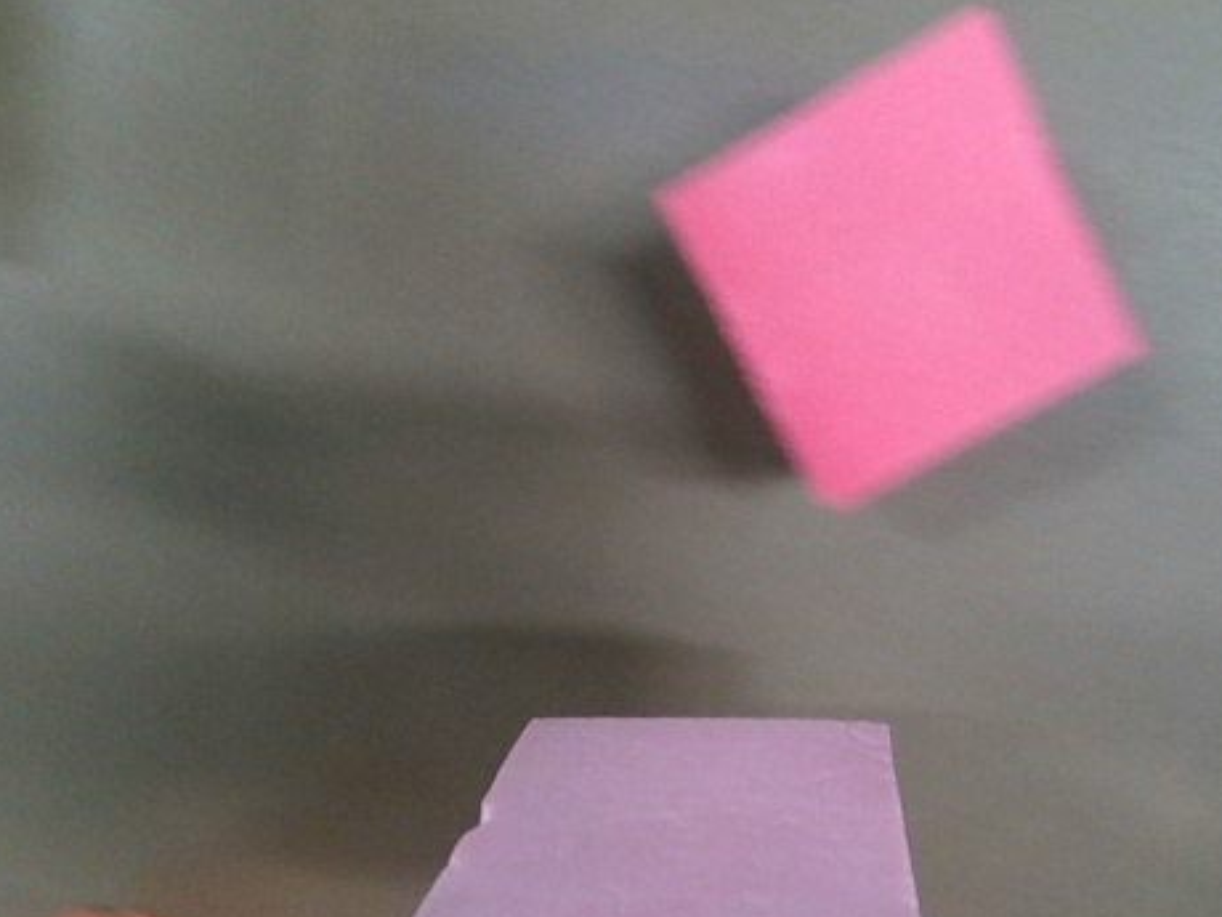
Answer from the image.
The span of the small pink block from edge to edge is 5.9 cm.
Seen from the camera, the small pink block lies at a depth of 16.7 cm.
